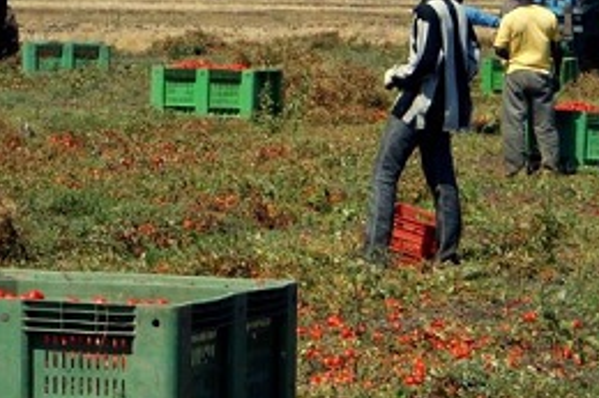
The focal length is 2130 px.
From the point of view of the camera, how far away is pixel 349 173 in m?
18.7

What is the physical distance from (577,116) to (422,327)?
8073mm

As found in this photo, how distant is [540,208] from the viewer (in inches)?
654

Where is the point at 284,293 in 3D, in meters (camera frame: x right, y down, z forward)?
(-0.06, 0.37, 8.48)

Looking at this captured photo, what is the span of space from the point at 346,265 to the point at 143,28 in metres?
44.6

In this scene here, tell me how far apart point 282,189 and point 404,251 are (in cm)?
342

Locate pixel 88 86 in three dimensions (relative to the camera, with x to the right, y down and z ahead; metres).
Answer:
(-2.87, -1.54, 29.27)

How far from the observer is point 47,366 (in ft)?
25.8

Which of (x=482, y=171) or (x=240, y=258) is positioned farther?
(x=482, y=171)

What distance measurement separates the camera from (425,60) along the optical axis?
43.1 feet

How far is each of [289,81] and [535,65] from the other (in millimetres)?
9198

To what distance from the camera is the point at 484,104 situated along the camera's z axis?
2763cm

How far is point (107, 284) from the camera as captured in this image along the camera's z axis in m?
8.88

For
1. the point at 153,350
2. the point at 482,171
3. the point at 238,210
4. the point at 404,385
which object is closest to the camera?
the point at 153,350

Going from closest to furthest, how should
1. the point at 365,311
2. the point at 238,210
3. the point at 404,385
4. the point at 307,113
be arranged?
the point at 404,385
the point at 365,311
the point at 238,210
the point at 307,113

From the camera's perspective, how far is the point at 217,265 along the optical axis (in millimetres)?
13136

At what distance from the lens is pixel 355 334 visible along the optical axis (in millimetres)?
11239

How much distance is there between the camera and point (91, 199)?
16.1 meters

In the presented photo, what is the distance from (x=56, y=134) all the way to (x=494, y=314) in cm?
967

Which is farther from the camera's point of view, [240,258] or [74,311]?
[240,258]

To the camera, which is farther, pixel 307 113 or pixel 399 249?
pixel 307 113

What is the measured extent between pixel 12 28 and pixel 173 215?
17557mm

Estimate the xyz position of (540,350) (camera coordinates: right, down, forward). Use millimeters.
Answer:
(1262, 799, 11136)
